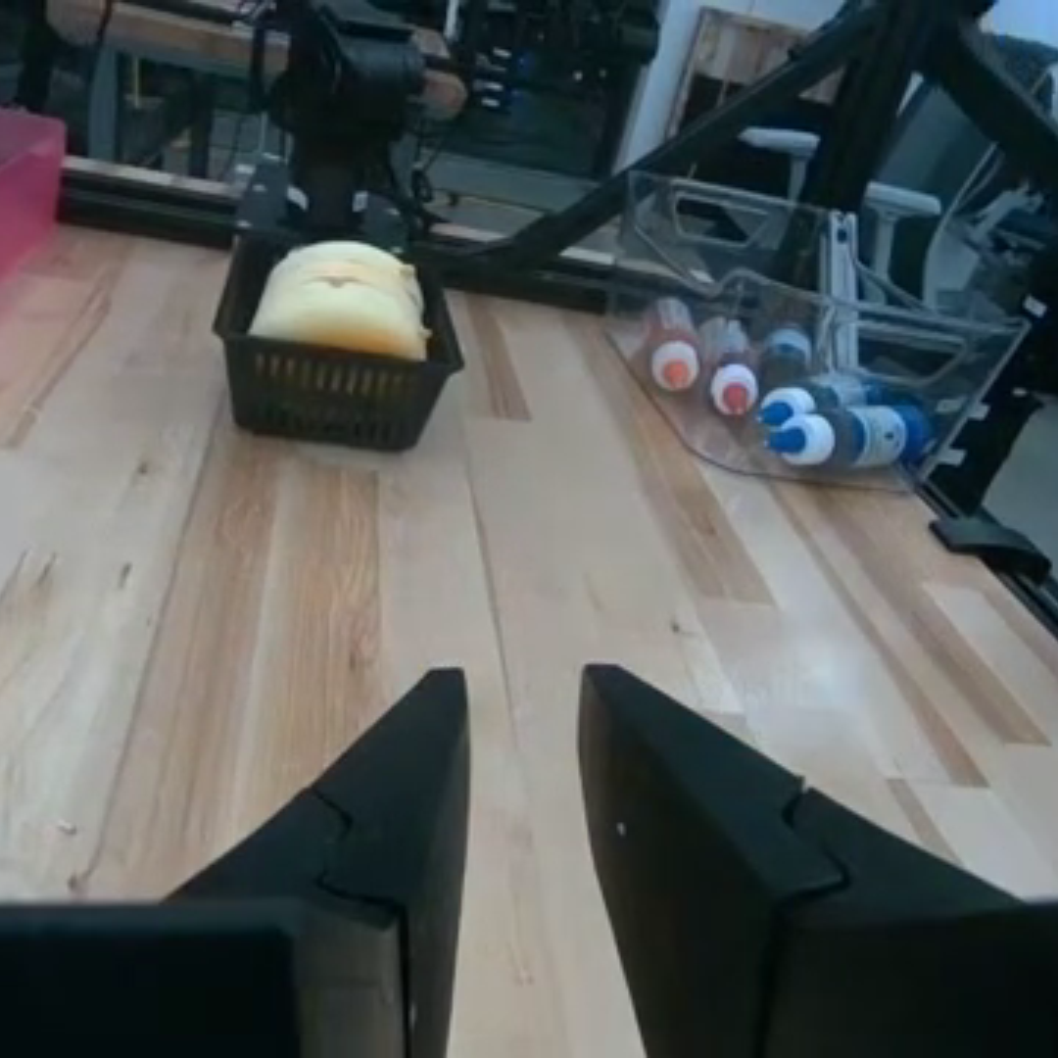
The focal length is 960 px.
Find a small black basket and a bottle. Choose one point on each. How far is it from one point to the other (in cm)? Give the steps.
Small black basket: pixel (327, 395), depth ≈ 44.4 cm
Bottle: pixel (847, 439), depth ≈ 53.4 cm
Offset in the image plane ≈ 28.1 cm
Depth offset = 53.4 - 44.4 = 9.0 cm
Distance = √(offset in the image plane² + depth offset²) = √(28.1² + 9.0²) = 29.5 cm
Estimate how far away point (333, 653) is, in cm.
33.5
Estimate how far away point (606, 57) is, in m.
1.84
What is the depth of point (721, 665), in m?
0.37
